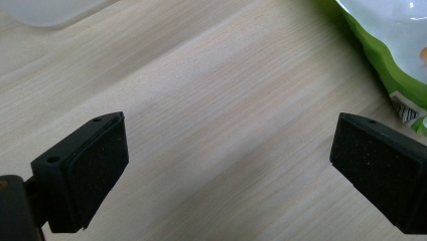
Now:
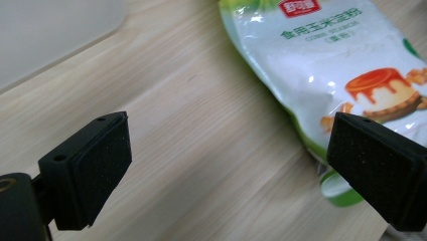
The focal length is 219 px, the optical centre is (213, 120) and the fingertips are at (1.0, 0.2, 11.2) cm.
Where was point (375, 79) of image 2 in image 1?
out of view
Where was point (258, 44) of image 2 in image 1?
out of view
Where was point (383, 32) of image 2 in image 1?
out of view
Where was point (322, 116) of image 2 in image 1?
[423, 47]
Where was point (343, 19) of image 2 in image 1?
out of view
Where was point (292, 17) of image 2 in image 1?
out of view
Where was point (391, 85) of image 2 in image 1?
out of view
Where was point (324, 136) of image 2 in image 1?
[424, 69]
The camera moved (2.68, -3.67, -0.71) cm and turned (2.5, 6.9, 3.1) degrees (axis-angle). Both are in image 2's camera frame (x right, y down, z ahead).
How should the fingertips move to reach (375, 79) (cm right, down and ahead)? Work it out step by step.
In image 1: out of view, so can't triangulate
Depth by eye ≈ 14.2 cm
Right of the camera = (x - centre x) × depth / focal length = (375 - 213) × 14.2 / 219 = 10.5 cm
Down from the camera = (y - centre y) × depth / focal length = (79 - 120) × 14.2 / 219 = -2.7 cm
Offset = (right, down, depth) - fingertips = (10.5, -2.7, 14.2) - (1.0, 0.2, 11.2) = (9.5, -2.9, 3.0) cm
Would the fingertips close on that exact spot? no
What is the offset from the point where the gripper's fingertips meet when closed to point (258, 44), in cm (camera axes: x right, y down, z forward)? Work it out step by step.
In image 1: out of view, so can't triangulate
Depth by eye ≈ 15.9 cm
Right of the camera = (x - centre x) × depth / focal length = (258 - 213) × 15.9 / 219 = 3.3 cm
Down from the camera = (y - centre y) × depth / focal length = (44 - 120) × 15.9 / 219 = -5.5 cm
Offset = (right, down, depth) - fingertips = (3.3, -5.5, 15.9) - (1.0, 0.2, 11.2) = (2.3, -5.7, 4.7) cm
Would the fingertips close on that exact spot? no
